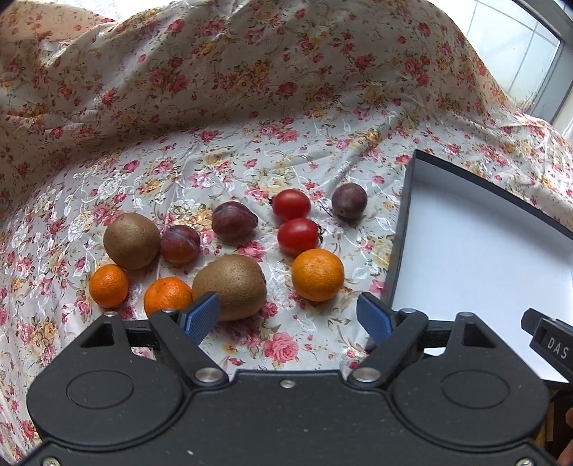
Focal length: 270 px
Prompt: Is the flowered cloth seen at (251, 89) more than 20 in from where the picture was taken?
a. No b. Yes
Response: a

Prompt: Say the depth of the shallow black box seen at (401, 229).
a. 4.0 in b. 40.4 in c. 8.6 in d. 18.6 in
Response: c

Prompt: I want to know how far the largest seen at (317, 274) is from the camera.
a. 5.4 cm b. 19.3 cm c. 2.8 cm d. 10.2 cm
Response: b

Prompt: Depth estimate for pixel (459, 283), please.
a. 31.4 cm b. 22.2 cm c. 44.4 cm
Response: b

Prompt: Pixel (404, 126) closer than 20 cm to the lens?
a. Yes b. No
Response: b

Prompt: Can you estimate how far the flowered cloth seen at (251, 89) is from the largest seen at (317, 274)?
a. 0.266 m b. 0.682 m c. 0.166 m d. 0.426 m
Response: a

